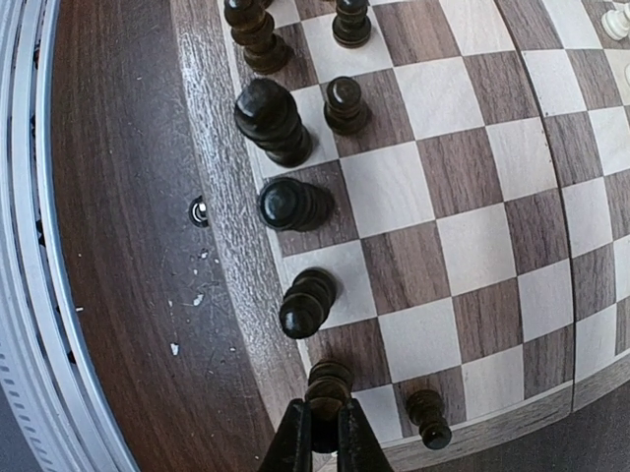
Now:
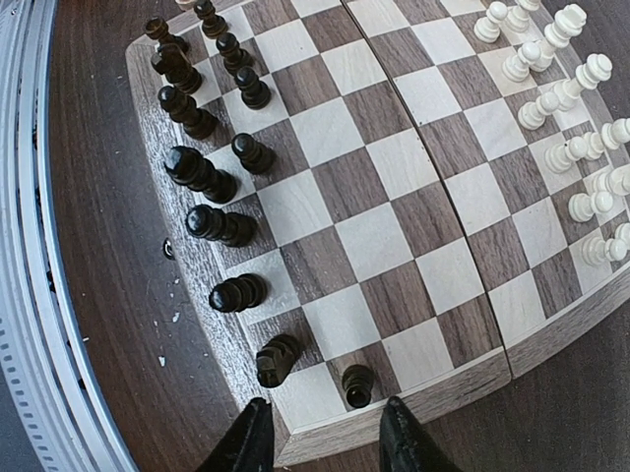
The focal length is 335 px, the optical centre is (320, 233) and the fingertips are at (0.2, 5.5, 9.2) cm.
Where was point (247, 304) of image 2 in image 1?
[323, 321]
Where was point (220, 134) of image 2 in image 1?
[294, 71]
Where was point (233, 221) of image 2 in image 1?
[313, 200]
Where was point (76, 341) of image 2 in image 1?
[67, 309]
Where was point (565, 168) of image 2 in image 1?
out of view
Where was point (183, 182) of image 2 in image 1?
[258, 137]
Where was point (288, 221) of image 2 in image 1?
[378, 206]
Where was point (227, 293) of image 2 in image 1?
[309, 314]
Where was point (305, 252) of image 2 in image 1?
[394, 249]
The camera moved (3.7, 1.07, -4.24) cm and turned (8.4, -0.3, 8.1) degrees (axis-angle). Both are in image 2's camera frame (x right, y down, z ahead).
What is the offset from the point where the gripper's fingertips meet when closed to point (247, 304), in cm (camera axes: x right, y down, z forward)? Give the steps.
Match in image 1: (323, 321)
Lens distortion: small
Without the rotation = (323, 321) rotated by (-8.4, 0.3, -8.1) degrees = (342, 374)
Disparity in x = 342 - 247 = 95 px
Pixels from centre = 342 - 320 = 22 px
Depth = (focal length · move right - pixels from centre · move ahead) / disparity = (335 · 3.7 - 22 · (-4.24)) / 95 = (1239.5 - (-93.28)) / 95 = 1332.78 / 95 = 14.0 cm
Right of the camera = (x - centre x) · depth / focal length = (247 - 320) · 14.0 / 335 = -3.1 cm
Down from the camera = (y - centre y) · depth / focal length = (304 - 233) · 14.0 / 335 = 3.0 cm
From the fingertips = (right, down, depth) - fingertips = (-3.1, 3.0, 14.0) - (0.2, 5.5, 9.2) = (-3.3, -2.5, 4.8) cm
Between the fingers? no
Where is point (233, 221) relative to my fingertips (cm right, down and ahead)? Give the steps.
Match in image 1: (313, 200)
Lens distortion: small
Without the rotation = (313, 200) rotated by (-8.4, 0.3, -8.1) degrees = (314, 250)
Disparity in x = 314 - 233 = 81 px
Pixels from centre = 314 - 320 = -6 px
Depth = (focal length · move right - pixels from centre · move ahead) / disparity = (335 · 3.7 - (-6) · (-4.24)) / 81 = (1239.5 - 25.44) / 81 = 1214.06 / 81 = 15.0 cm
Right of the camera = (x - centre x) · depth / focal length = (233 - 320) · 15.0 / 335 = -3.9 cm
Down from the camera = (y - centre y) · depth / focal length = (221 - 233) · 15.0 / 335 = -0.5 cm
From the fingertips = (right, down, depth) - fingertips = (-3.9, -0.5, 15.0) - (0.2, 5.5, 9.2) = (-4.1, -6.0, 5.8) cm
Between the fingers? no
